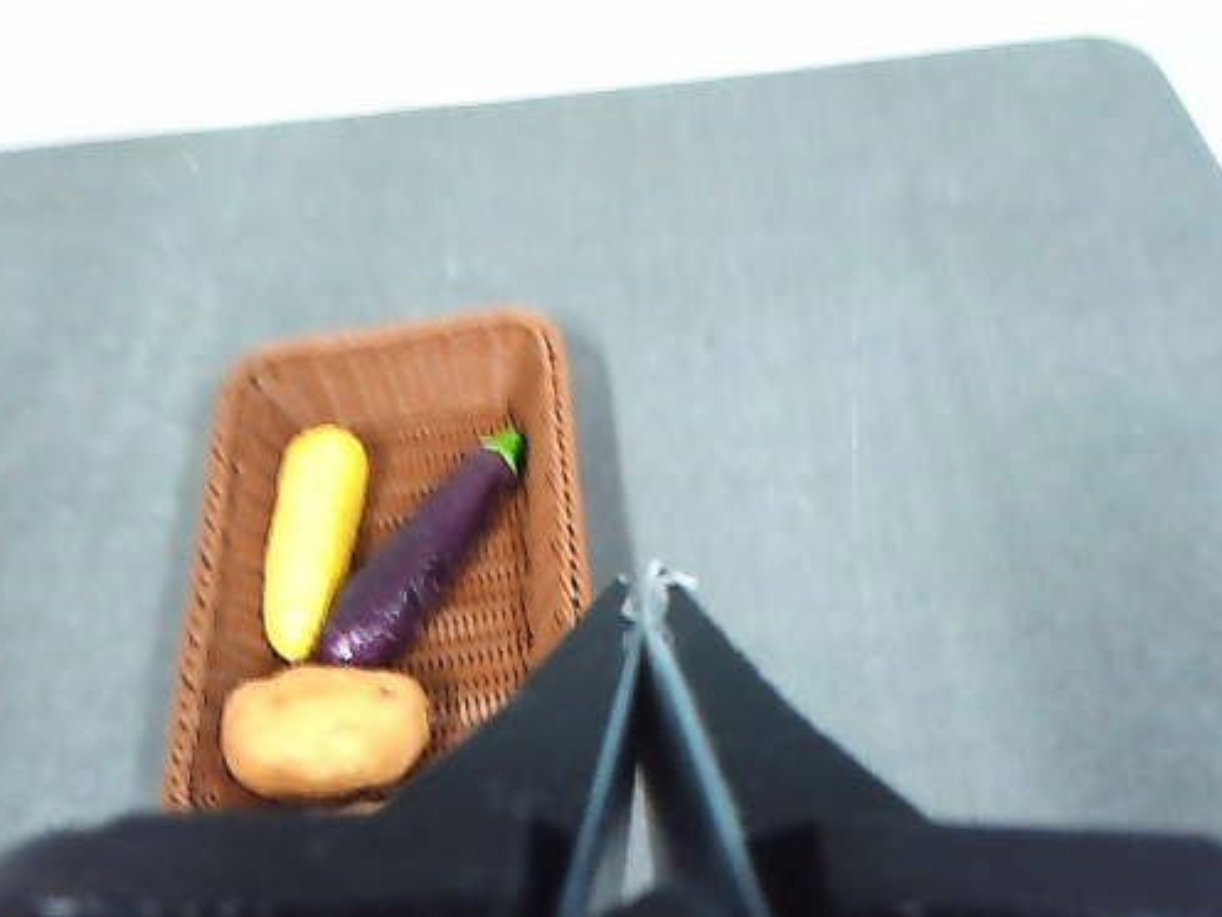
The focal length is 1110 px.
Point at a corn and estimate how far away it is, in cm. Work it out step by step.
Location: (311, 538)
Edge pixels: (266, 535), (354, 550)
Size in pixels = sqrt((354 - 266)**2 + (550 - 535)**2) = 89 px
Actual size ~ 4.4 cm
Depth = focal length * actual size / size in pixels = 1110 * 4.4 / 89 = 54.9 cm
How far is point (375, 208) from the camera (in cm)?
79.4
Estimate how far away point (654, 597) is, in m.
0.129
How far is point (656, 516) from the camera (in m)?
0.623
